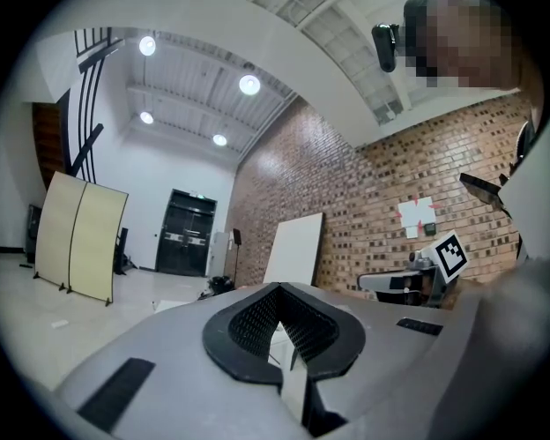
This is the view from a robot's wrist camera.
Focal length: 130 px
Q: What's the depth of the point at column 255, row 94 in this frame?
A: approx. 11.2 ft
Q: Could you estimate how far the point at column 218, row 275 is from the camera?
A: approx. 14.1 ft
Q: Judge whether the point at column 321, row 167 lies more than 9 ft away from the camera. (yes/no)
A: no
